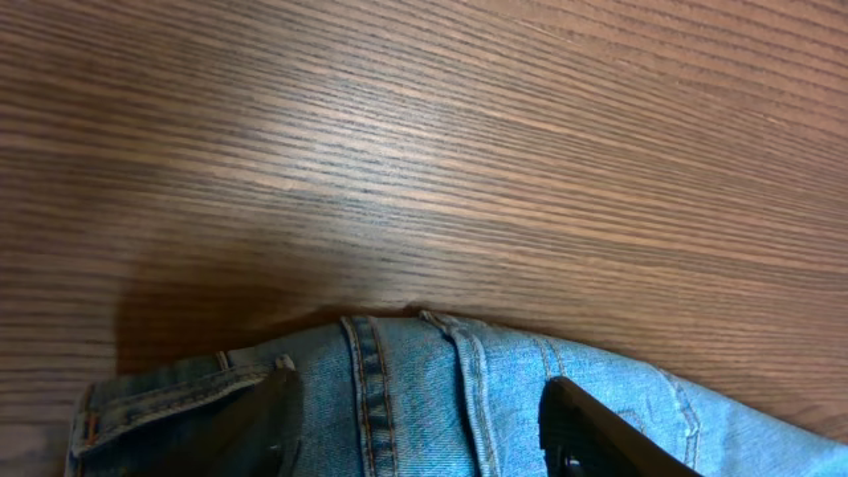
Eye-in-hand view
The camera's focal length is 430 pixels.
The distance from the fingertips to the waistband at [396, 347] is 4.6 cm.
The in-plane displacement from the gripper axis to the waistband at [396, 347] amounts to 0.9 cm to the left and 2.1 cm down.
